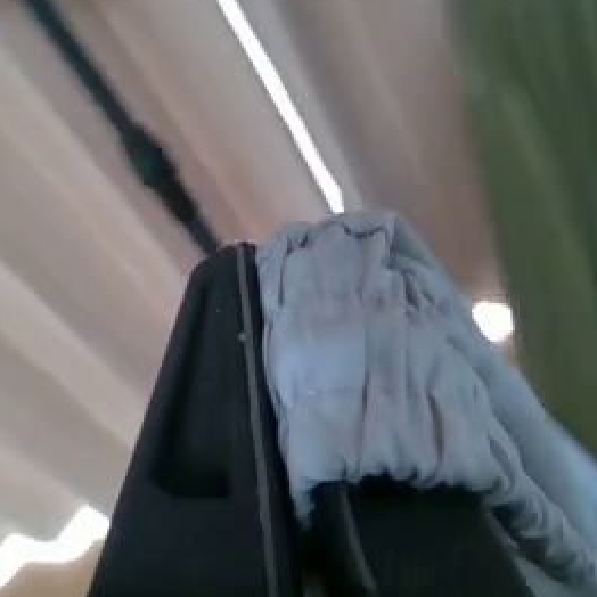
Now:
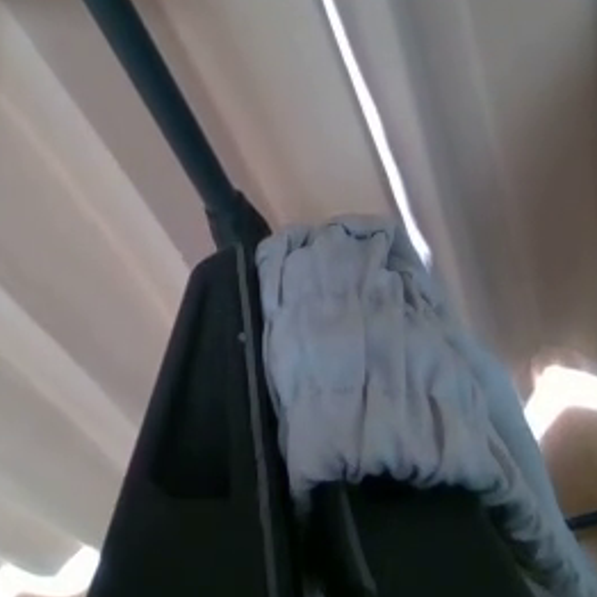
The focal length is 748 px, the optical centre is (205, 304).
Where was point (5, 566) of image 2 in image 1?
[12, 534]
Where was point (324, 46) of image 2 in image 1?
[232, 28]
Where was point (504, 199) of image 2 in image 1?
[405, 150]
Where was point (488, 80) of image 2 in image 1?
[371, 47]
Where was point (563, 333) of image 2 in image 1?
[479, 271]
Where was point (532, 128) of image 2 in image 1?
[416, 86]
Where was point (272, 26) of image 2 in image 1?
[187, 14]
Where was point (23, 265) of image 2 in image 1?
[4, 234]
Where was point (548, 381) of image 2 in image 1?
[478, 320]
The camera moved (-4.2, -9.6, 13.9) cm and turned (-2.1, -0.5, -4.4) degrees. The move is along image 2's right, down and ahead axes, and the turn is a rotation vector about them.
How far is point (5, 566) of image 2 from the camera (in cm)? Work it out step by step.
Same point in image 1: (12, 534)
Lens distortion: small
With the camera's turn undone = (12, 534) rotated by (2.1, 0.5, 4.4) degrees = (5, 489)
Shift in y = 489 − 566 = -77 px
Pixels from centre = 489 − 304 = 185 px
Depth = (focal length × move down − pixels from centre × move ahead) ÷ shift = (748 × (-9.6) − 185 × 13.9) ÷ (-77) = (-7180.8 − 2571.5) ÷ (-77) = -9752.3 ÷ (-77) = 126.7 cm
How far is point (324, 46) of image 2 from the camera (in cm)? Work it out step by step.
Same point in image 1: (232, 28)
Lens distortion: small
With the camera's turn undone = (232, 28) rotated by (2.1, 0.5, 4.4) degrees = (261, -1)
Shift in x = 261 − 324 = -63 px
Pixels from centre = 261 − 205 = 56 px
Depth = (focal length × move right − pixels from centre × move ahead) ÷ shift = (748 × (-4.2) − 56 × 13.9) ÷ (-63) = (-3141.6 − 778.4) ÷ (-63) = -3920 ÷ (-63) = 62.2 cm
